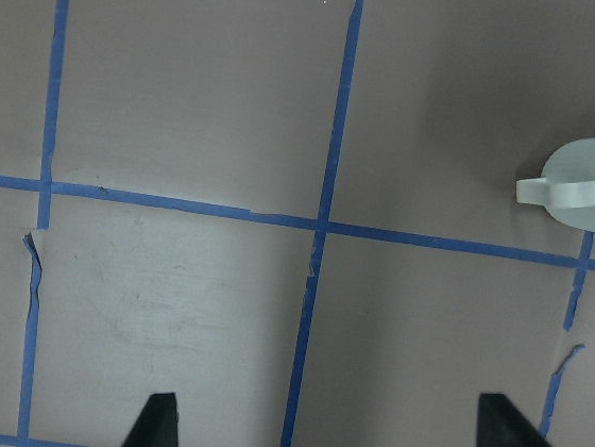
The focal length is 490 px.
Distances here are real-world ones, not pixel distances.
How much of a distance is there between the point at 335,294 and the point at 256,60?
0.215 m

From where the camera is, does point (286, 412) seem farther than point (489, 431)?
Yes

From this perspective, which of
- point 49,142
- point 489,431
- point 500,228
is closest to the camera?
point 489,431

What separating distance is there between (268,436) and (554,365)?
0.275 m

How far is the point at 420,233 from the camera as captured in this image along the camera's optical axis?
1.447 ft

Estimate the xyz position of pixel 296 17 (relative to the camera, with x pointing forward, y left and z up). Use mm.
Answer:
(413, 1, 173)

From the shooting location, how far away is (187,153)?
423 mm

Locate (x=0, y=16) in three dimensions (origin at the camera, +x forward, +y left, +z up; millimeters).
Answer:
(401, 246, 172)

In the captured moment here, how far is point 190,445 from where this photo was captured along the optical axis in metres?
0.455

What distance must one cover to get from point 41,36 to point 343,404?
416 millimetres

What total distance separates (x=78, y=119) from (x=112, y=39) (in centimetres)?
7.3

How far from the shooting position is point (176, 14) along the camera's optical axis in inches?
16.07

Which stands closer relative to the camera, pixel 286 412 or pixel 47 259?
pixel 47 259

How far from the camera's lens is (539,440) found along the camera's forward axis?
0.386ft

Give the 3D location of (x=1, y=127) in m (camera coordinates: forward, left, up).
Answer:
(0.412, 0.252, 0.082)

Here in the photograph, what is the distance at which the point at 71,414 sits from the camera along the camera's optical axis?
446 millimetres

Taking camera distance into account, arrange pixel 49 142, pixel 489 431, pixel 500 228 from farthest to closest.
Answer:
pixel 500 228
pixel 49 142
pixel 489 431

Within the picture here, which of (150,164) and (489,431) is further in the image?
(150,164)

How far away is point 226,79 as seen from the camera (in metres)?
0.417

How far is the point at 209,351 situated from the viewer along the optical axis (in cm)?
44.5

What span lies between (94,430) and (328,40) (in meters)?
0.408

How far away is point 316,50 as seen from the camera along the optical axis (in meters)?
0.417

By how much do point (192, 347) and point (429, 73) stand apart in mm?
319
